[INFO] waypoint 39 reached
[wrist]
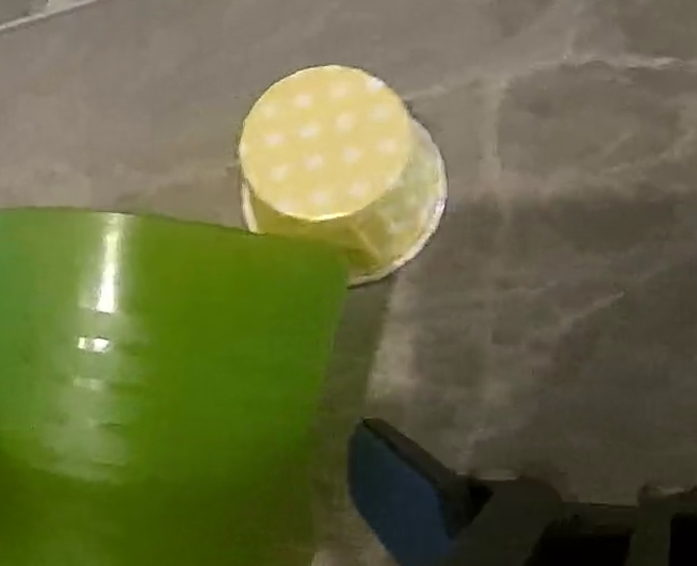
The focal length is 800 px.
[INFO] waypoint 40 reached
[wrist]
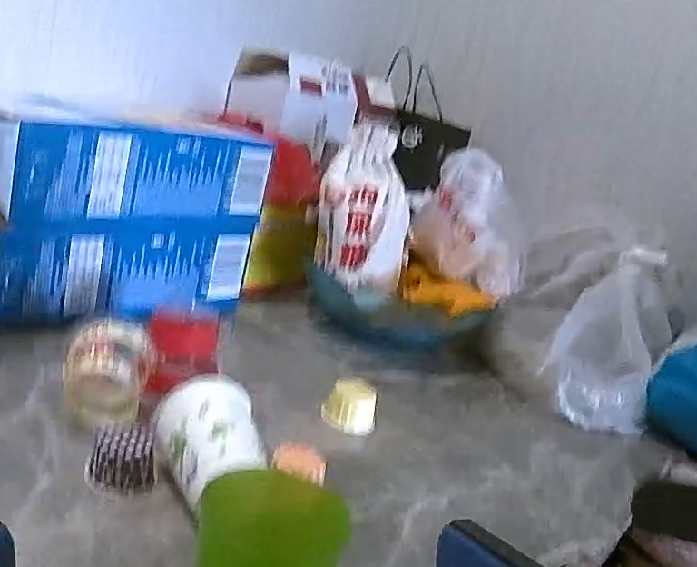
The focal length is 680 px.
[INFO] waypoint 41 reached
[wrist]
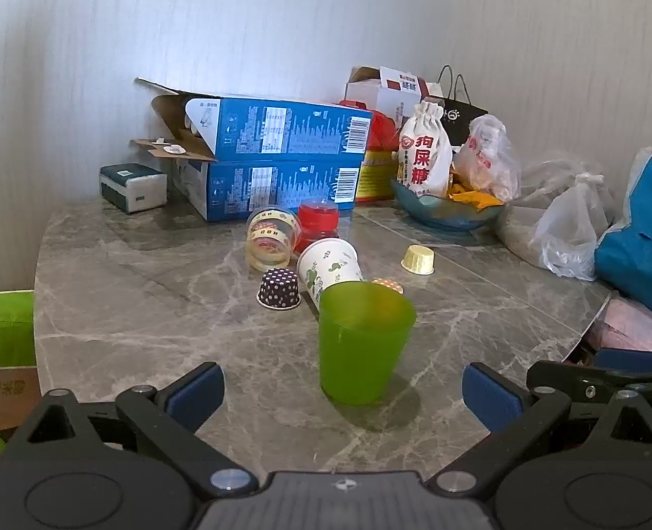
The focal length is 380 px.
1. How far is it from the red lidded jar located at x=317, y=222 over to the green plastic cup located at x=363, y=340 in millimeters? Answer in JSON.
{"result_mm": 289}
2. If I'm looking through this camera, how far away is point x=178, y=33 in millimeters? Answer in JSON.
{"result_mm": 653}
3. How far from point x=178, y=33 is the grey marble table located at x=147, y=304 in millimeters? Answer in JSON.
{"result_mm": 601}
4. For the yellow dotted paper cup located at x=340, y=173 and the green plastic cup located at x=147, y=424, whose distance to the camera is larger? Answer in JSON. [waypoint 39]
{"result": "yellow dotted paper cup"}
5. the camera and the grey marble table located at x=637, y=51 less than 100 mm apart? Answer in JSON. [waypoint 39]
{"result": false}
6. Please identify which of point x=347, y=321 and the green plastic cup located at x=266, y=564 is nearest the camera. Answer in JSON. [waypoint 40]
{"result": "green plastic cup located at x=266, y=564"}
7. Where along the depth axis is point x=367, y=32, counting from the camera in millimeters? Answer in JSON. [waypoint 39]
{"result_mm": 209}
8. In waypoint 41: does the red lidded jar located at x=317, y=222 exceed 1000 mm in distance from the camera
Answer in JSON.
{"result": false}
